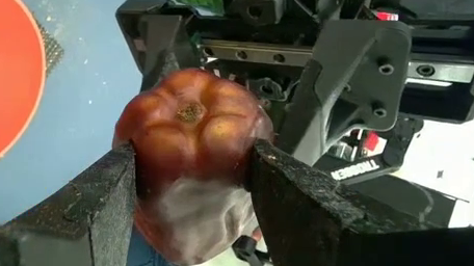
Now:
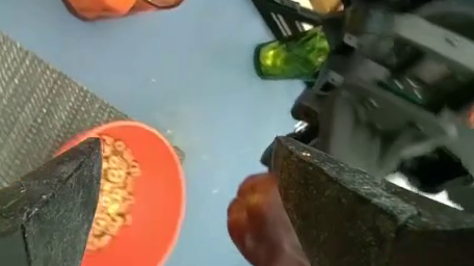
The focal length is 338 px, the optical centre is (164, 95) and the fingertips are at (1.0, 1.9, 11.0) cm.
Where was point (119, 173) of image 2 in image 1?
out of view
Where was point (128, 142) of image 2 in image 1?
out of view
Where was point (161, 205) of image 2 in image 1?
[12, 96]
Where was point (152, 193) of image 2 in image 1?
[4, 81]
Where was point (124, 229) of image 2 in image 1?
out of view
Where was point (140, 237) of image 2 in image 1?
out of view
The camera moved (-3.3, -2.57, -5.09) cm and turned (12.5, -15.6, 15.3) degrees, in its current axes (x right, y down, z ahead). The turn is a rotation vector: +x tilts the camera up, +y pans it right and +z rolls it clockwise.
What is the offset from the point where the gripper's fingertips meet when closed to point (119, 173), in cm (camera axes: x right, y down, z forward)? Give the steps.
In image 1: out of view, so can't triangulate
Depth by eye ~ 32.9 cm
Right of the camera = (x - centre x) * depth / focal length = (119 - 164) * 32.9 / 338 = -4.4 cm
Down from the camera = (y - centre y) * depth / focal length = (173 - 95) * 32.9 / 338 = 7.6 cm
From the fingertips = (right, down, depth) - fingertips = (-4.4, 7.6, 32.9) - (1.0, 1.9, 11.0) = (-5.4, 5.7, 21.9) cm
Would closing now pinch that exact spot? no
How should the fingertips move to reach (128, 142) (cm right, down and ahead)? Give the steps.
In image 1: out of view, so can't triangulate
Depth by eye ~ 34.3 cm
Right of the camera = (x - centre x) * depth / focal length = (128 - 164) * 34.3 / 338 = -3.7 cm
Down from the camera = (y - centre y) * depth / focal length = (142 - 95) * 34.3 / 338 = 4.8 cm
From the fingertips = (right, down, depth) - fingertips = (-3.7, 4.8, 34.3) - (1.0, 1.9, 11.0) = (-4.7, 2.9, 23.3) cm
Would closing now pinch that exact spot? no
